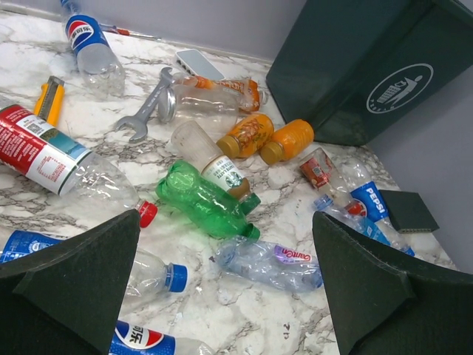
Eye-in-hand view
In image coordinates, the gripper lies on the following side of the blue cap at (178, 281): right.
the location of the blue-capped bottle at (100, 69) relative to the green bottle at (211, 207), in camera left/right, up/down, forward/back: 7.1 inches left, 8.3 inches up and 2.6 inches forward
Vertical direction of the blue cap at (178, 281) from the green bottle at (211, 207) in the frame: down
